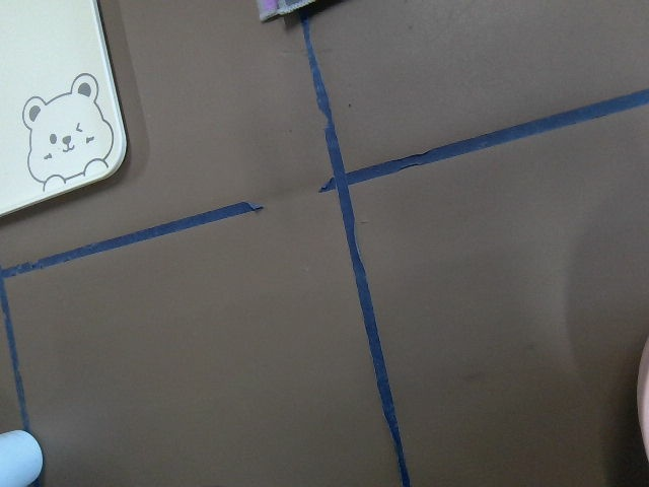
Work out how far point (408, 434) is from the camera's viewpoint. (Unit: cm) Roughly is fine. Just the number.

37

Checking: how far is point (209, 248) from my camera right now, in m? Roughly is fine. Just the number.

0.42

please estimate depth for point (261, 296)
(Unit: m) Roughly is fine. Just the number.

0.41

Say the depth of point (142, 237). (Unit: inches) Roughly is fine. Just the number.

18

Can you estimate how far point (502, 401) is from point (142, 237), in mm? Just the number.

344

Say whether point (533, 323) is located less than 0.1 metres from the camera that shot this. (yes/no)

No.

